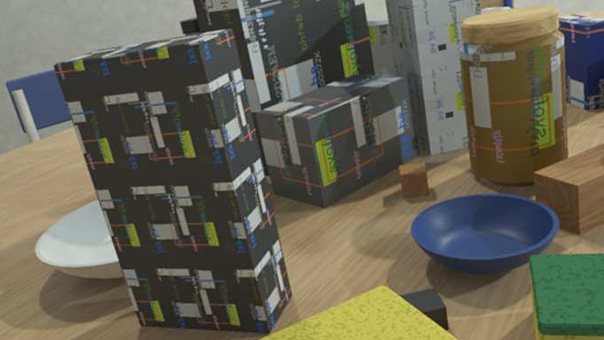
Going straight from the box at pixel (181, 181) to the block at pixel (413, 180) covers 0.215 m.
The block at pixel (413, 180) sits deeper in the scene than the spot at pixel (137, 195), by 0.138 m.
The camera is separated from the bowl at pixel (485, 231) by 0.386 m.
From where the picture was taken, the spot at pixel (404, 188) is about 0.466 m away.
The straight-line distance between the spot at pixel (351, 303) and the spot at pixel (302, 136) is 0.203 m.
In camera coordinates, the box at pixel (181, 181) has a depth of 0.311 m.
